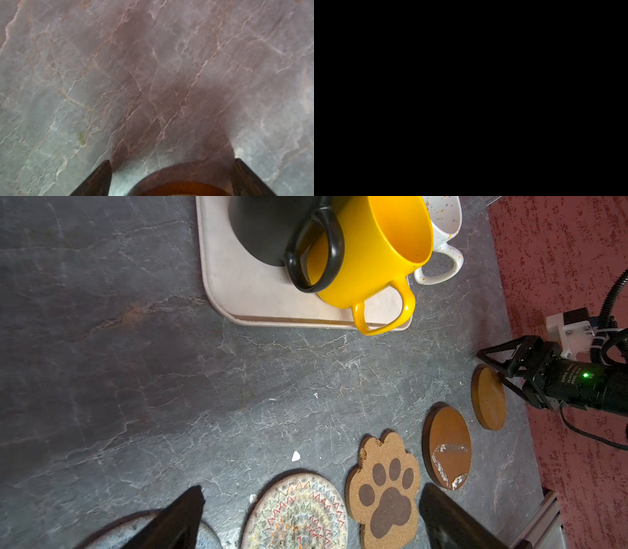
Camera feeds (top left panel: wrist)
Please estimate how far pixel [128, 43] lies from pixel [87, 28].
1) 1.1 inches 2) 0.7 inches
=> 1)
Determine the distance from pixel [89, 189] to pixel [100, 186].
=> 0.4 inches.
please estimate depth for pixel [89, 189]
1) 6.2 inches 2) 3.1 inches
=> 2)
